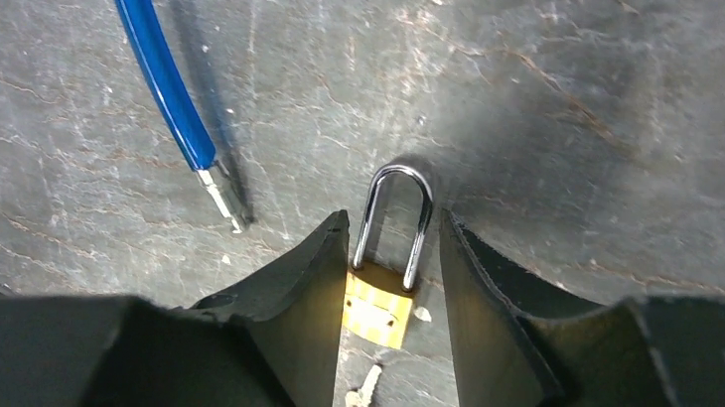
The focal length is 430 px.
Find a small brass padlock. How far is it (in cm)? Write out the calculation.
Position in the image: (380, 288)
Edges: (369, 340), (409, 155)
Size in pixels = sqrt((409 - 369)^2 + (340 - 155)^2) = 189 px
True size: about 7.3 cm
Depth = focal length * true size / size in pixels = 430 * 7.3 / 189 = 16.6 cm
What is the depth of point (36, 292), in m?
0.28
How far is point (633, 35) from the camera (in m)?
0.12
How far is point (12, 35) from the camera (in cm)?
21.1
